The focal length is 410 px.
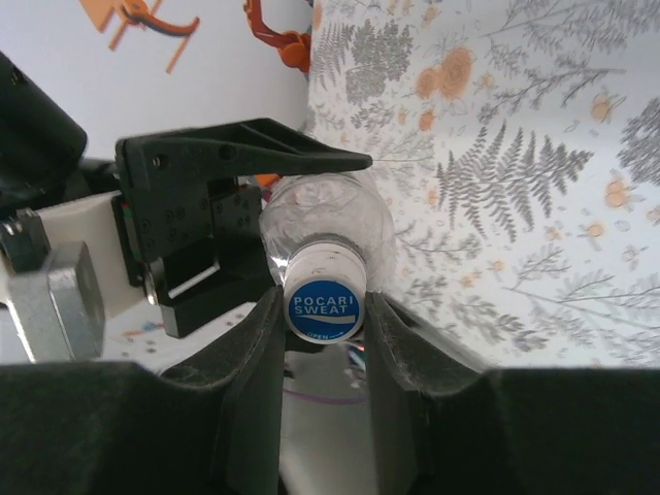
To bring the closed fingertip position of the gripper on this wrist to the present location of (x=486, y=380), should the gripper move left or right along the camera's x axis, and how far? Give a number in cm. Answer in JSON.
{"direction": "right", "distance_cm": 1.7}

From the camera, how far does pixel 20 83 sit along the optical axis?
20.5 centimetres

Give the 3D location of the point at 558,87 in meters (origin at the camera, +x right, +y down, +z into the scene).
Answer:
(0.165, -0.116, 0.293)

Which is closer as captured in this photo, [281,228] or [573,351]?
[281,228]

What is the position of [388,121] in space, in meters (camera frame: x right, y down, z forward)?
(0.068, -0.151, 0.489)

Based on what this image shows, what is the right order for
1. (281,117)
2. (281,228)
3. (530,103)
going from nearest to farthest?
(281,228) < (530,103) < (281,117)

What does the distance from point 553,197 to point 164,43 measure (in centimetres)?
62.3

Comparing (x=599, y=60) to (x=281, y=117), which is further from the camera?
(x=281, y=117)

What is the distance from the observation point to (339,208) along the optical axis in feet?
0.569

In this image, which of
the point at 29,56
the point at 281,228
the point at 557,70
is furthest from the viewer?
the point at 29,56

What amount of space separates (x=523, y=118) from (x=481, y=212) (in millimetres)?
87

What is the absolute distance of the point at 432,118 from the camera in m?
0.418

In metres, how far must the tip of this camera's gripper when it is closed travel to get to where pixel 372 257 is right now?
0.028

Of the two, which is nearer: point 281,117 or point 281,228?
point 281,228

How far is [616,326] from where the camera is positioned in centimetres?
26.6

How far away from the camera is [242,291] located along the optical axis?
0.229 metres

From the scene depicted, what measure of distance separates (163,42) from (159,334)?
489mm

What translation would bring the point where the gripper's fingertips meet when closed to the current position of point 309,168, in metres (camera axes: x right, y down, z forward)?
(-0.010, -0.060, 0.065)

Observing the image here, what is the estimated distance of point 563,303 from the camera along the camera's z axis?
29.9 centimetres

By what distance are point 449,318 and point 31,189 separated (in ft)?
1.178

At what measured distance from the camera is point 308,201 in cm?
18.2

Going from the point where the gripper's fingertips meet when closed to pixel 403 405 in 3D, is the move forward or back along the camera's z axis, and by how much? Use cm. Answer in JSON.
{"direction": "back", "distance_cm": 8.8}

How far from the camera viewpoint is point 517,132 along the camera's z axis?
1.073 ft

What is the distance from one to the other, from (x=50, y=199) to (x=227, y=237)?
104 mm

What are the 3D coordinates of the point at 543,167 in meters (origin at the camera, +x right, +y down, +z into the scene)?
(0.161, -0.060, 0.307)

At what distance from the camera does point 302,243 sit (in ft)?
0.537

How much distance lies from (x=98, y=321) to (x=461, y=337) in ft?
1.061
